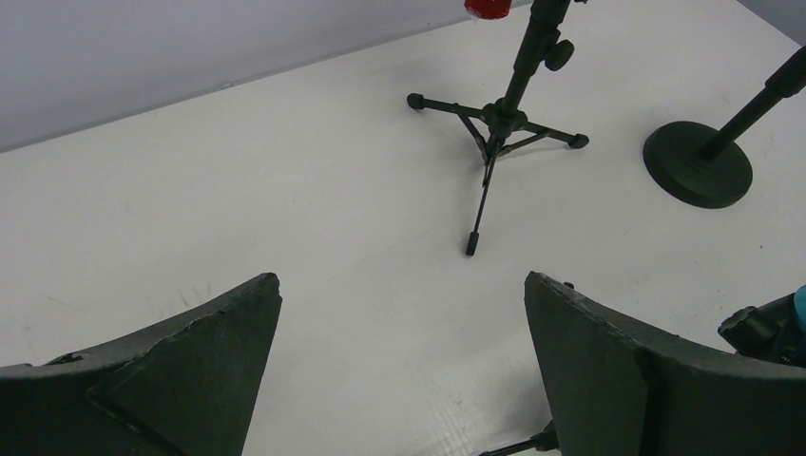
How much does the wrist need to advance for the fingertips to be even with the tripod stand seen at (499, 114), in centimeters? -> 22.8
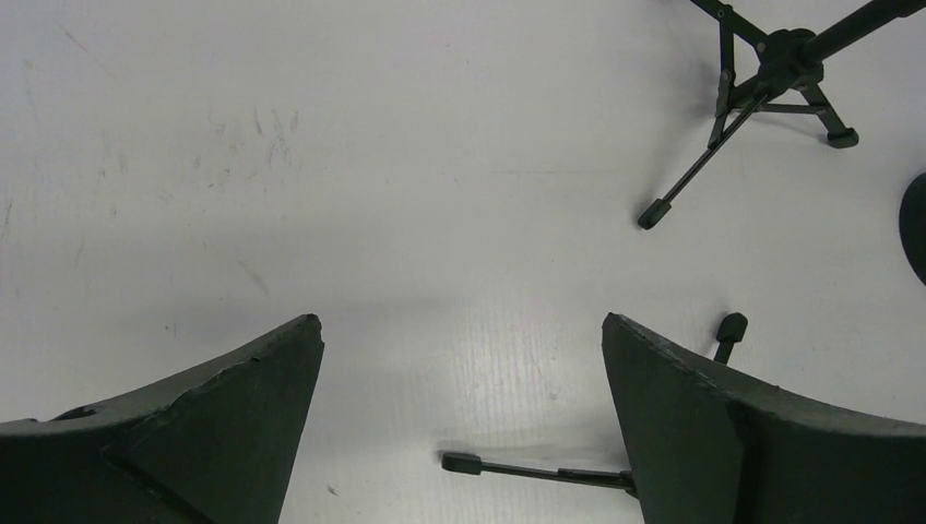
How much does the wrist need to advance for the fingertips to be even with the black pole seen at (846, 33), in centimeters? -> 16.8
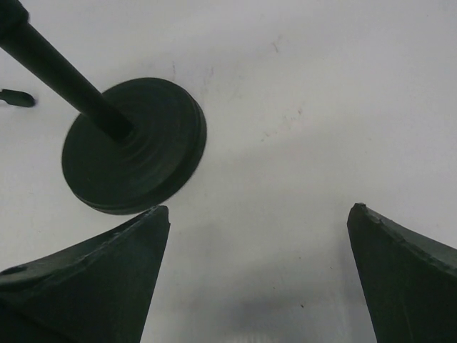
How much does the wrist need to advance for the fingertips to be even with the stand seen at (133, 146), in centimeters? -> 6.6
